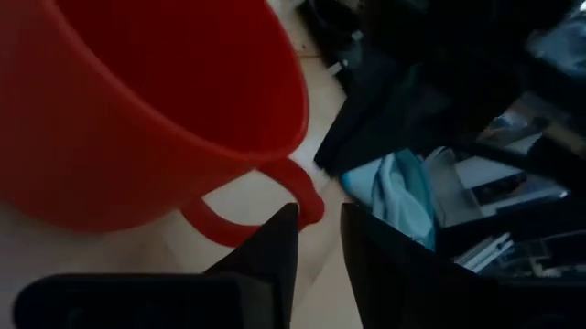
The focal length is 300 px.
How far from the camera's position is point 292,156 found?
0.259 meters

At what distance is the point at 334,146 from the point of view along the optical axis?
0.132 meters

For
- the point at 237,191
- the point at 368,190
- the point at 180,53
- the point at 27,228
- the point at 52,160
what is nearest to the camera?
the point at 52,160

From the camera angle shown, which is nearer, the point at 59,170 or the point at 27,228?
the point at 59,170

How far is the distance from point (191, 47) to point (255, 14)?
0.035 m

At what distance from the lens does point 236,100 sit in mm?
135

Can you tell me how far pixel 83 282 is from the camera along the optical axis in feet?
0.114

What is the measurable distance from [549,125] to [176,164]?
0.144 meters

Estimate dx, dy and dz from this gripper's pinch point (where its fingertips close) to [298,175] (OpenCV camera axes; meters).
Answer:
(-0.009, -0.016, 0.005)

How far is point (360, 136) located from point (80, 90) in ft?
0.329

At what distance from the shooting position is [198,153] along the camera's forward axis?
0.242 ft

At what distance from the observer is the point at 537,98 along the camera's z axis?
122 mm

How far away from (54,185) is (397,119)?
0.415ft

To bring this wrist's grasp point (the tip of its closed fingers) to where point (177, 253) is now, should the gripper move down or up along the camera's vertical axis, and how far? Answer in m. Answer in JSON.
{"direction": "down", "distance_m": 0.024}

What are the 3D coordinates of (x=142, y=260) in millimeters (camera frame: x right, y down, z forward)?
(-69, 42, 133)

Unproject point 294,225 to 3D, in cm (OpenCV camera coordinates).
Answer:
(0.0, 1.7, 8.7)

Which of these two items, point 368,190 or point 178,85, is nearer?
point 178,85

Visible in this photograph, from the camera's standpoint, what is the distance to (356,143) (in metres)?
0.130

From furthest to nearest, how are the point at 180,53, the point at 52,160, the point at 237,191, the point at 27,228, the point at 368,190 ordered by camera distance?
the point at 368,190
the point at 237,191
the point at 180,53
the point at 27,228
the point at 52,160

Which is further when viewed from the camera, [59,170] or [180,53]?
[180,53]

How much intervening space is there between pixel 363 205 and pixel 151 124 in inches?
11.14

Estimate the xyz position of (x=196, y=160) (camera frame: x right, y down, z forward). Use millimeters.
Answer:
(-25, -2, 76)

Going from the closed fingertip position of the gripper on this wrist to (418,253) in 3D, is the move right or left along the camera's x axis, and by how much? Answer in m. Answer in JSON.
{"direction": "right", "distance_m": 0.018}

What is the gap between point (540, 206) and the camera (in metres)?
0.384

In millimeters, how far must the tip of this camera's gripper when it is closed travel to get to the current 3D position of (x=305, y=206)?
12

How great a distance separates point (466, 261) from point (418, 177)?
12.9cm

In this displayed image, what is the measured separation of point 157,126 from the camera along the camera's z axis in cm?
6.6
